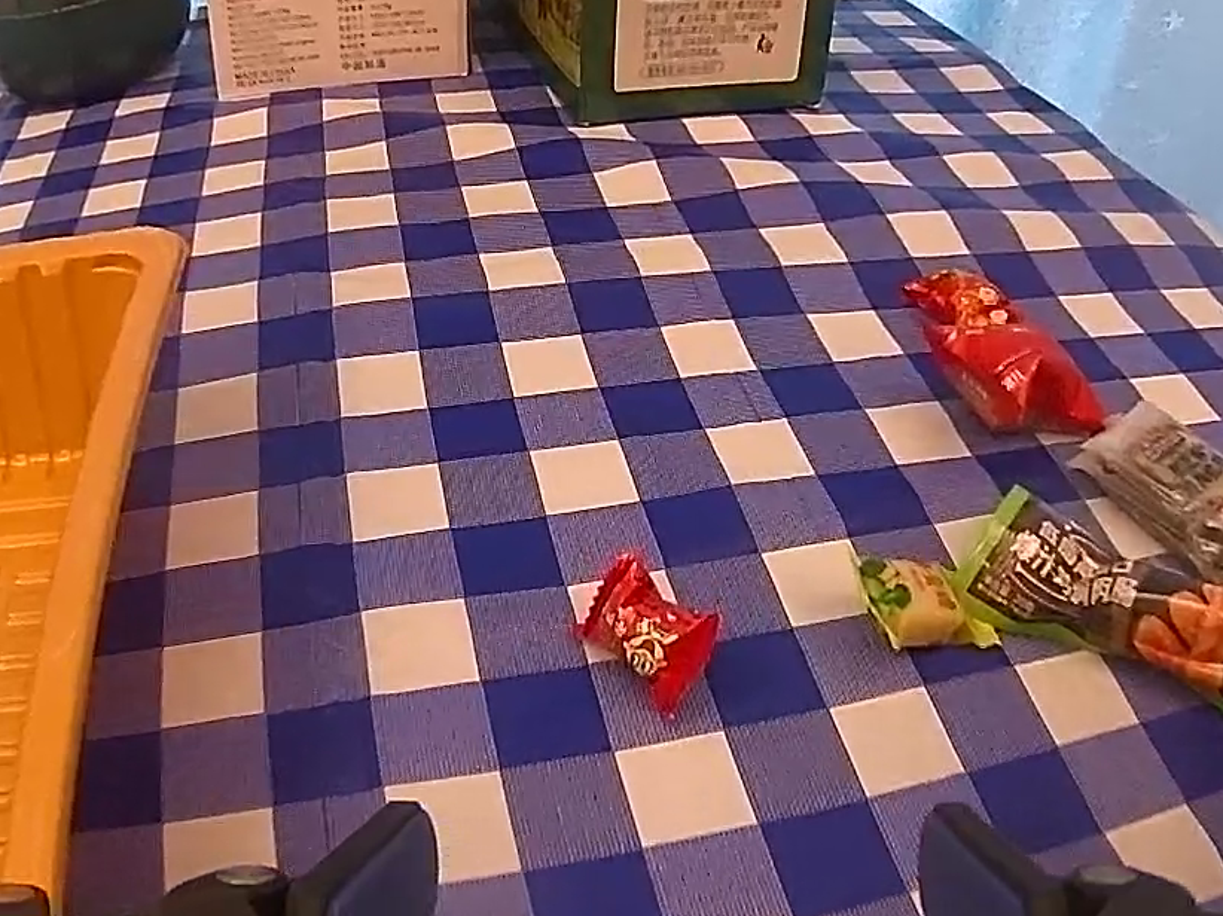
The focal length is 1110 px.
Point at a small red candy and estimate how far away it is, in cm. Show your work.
Pixel: (665, 641)
Edge pixels: (596, 594), (699, 671)
Size in pixels = sqrt((699 - 596)^2 + (671 - 594)^2) = 129 px
Actual size: about 3.3 cm
Distance = focal length * actual size / size in pixels = 1110 * 3.3 / 129 = 28.4 cm
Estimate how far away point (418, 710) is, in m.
0.270
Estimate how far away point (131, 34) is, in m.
0.492
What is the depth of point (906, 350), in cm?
39.2
